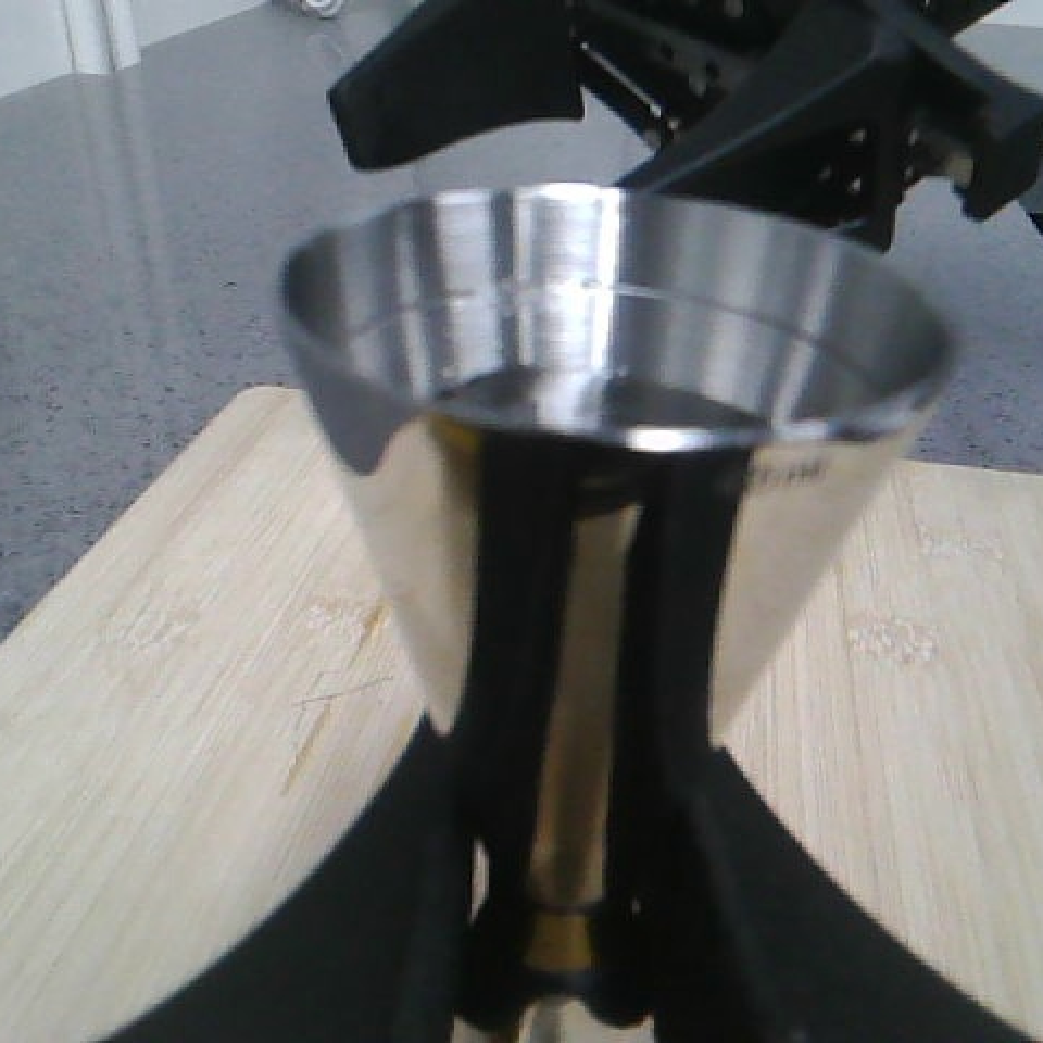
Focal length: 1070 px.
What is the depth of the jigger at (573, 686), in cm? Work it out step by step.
Actual span ≈ 7.5 cm
Opposite edges: (572, 999), (576, 184)
Apparent span = √((576 - 572)² + (999 - 184)²) = 815 px
Distance = focal length × actual span / apparent span = 1070 × 7.5 / 815 = 9.8 cm
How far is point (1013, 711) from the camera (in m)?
0.223
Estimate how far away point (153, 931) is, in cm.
17.1
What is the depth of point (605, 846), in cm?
8.3
